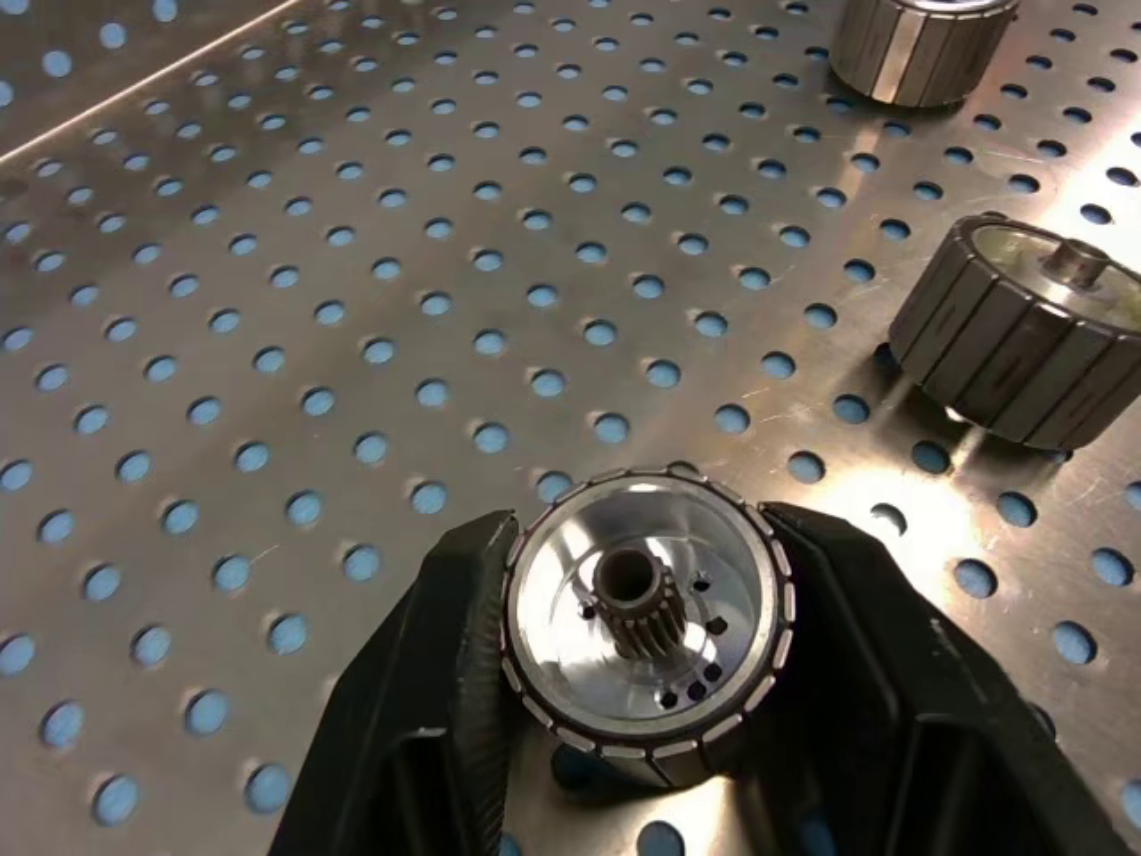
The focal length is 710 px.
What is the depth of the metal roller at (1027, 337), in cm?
10.5
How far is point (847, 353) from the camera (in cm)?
13.4
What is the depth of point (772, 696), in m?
0.101
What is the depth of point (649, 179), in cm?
16.0
